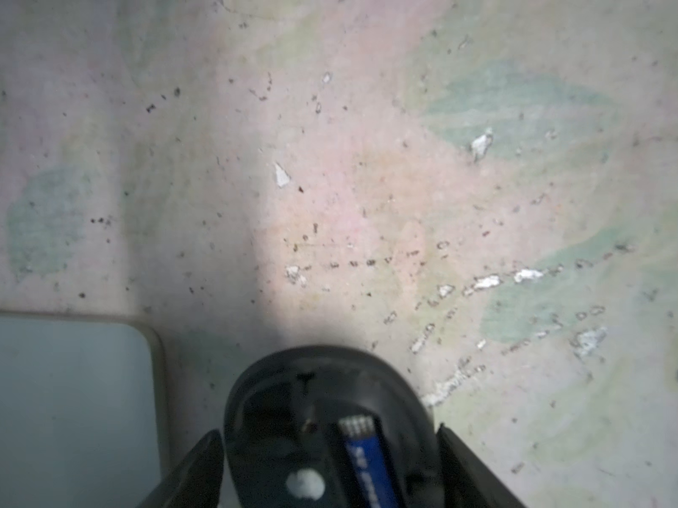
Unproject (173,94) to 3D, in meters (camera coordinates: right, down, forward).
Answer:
(-0.055, -0.050, 0.096)

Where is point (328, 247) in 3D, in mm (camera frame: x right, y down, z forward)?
(-4, -2, 95)

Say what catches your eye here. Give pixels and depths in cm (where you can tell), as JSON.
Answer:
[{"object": "blue battery", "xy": [368, 462], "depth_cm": 7.6}, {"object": "black mouse", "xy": [327, 396]}]

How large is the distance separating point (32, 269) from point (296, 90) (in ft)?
0.39

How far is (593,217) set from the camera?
8.7cm

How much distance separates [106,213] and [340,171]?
8.5 cm

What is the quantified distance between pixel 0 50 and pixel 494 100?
16.7cm

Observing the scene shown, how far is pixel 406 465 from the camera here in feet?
0.26

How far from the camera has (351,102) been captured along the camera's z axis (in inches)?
3.60

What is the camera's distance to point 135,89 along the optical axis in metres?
0.10

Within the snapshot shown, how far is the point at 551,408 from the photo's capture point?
0.299ft

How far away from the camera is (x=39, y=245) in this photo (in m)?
0.10

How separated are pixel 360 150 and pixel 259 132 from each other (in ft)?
0.11

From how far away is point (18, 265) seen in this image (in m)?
0.10

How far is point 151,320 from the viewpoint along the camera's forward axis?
102mm
